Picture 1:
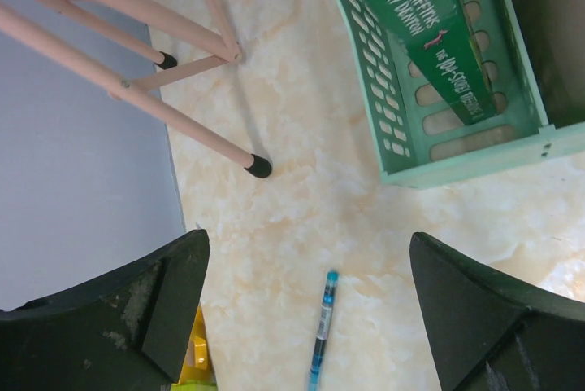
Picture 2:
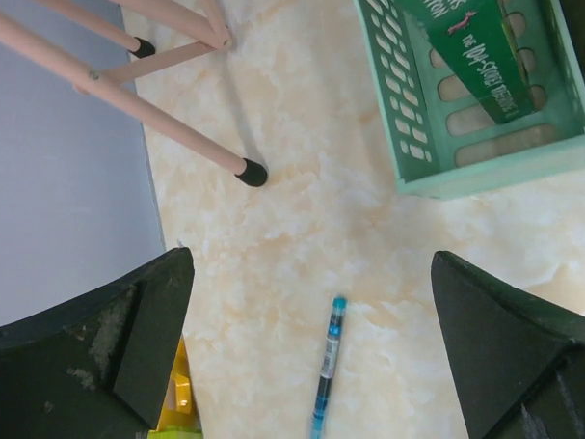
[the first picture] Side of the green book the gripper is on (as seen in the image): left
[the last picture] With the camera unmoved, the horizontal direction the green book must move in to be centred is left.
